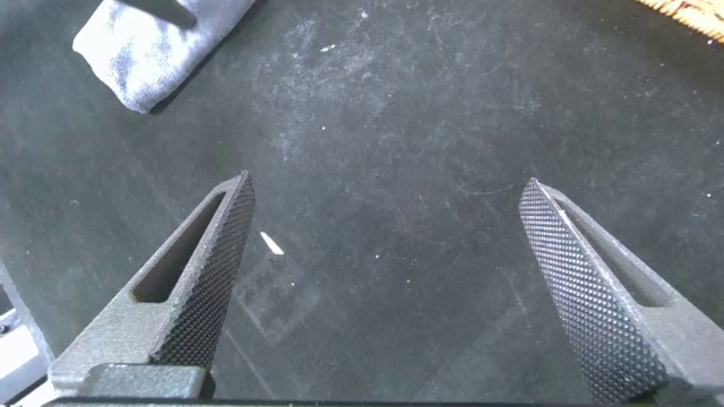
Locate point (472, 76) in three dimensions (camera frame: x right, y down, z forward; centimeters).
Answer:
(7.2, -8.4, 23.5)

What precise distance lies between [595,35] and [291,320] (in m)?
0.258

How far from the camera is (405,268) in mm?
225

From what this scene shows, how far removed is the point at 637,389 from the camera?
0.075 meters

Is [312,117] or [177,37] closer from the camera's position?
[312,117]

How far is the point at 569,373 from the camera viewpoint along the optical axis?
0.190 m

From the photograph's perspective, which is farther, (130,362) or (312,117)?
(312,117)

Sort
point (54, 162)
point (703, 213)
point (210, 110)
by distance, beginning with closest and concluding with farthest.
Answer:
point (703, 213) → point (210, 110) → point (54, 162)

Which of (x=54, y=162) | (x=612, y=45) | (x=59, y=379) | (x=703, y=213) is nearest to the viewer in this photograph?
(x=59, y=379)

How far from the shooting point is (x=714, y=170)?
0.617ft

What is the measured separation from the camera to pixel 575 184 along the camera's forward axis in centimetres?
20.6

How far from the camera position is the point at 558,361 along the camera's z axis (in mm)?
192

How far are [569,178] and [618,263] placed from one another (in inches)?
5.12

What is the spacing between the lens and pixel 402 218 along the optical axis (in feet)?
0.759

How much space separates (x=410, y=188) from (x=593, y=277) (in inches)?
5.83

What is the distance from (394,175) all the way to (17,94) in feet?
1.240

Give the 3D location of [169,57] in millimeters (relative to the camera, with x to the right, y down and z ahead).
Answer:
(-155, -123, 298)

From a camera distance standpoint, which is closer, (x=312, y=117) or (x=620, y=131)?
(x=620, y=131)

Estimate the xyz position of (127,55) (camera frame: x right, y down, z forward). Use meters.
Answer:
(-0.191, -0.125, 0.299)

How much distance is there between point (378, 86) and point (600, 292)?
0.200 meters

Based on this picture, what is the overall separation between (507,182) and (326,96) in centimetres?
13.6

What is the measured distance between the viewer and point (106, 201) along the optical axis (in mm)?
299

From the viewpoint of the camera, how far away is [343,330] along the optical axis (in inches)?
9.01
